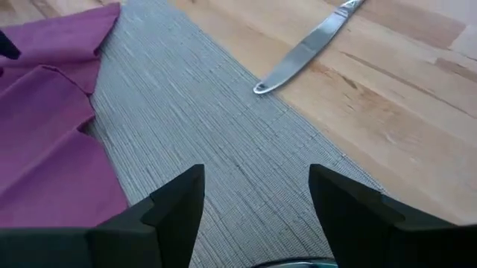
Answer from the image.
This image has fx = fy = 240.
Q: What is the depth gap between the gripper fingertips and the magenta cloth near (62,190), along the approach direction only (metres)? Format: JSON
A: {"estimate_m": 0.090}
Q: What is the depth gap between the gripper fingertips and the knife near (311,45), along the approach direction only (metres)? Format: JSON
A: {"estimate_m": 0.131}
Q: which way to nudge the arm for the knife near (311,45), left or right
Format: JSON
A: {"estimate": "right"}
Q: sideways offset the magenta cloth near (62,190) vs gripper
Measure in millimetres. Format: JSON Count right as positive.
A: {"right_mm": -171}
